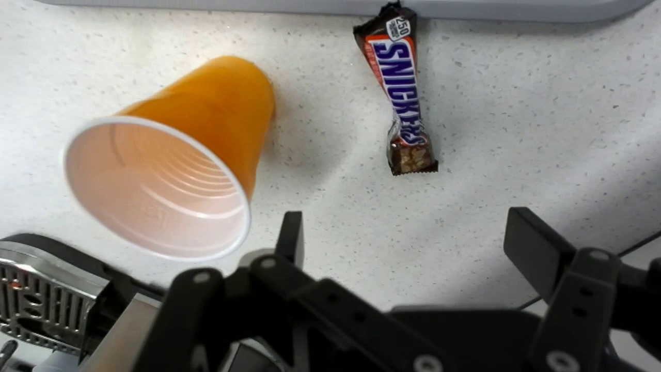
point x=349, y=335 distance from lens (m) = 0.077
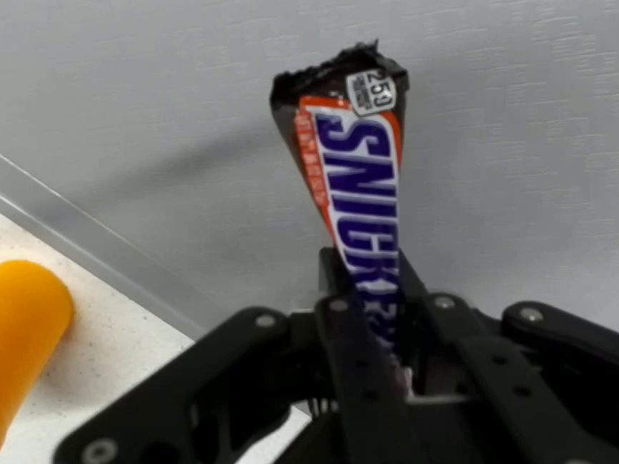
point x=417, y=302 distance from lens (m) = 0.134
